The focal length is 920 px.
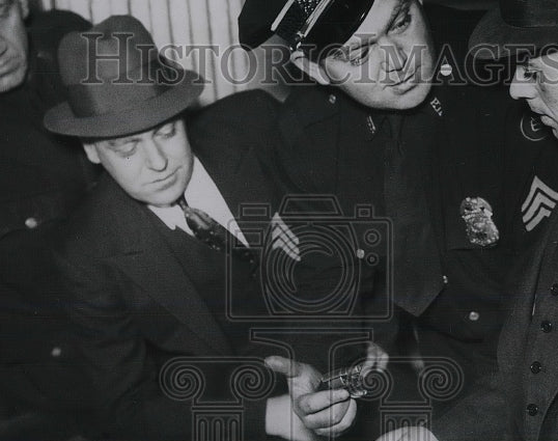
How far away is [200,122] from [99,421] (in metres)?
0.81

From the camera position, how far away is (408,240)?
228 cm

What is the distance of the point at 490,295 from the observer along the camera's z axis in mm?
2269

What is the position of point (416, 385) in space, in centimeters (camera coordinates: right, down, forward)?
(35, 42, 229)

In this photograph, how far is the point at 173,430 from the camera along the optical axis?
2342mm

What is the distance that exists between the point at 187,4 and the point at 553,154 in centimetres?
98

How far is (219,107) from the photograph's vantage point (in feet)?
7.64

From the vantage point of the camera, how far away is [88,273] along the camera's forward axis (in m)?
2.35

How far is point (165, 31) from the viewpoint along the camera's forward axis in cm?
233

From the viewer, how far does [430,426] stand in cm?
228

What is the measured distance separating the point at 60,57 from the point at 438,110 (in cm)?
95

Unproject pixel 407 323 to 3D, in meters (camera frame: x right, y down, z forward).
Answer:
(0.32, 0.26, 2.29)

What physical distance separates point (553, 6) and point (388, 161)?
53 cm

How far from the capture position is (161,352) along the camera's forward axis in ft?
7.69

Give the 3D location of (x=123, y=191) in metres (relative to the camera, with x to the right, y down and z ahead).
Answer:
(-0.39, -0.07, 2.35)

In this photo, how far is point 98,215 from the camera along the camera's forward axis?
2351mm

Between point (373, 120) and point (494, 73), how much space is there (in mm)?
315

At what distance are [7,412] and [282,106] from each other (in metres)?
1.07
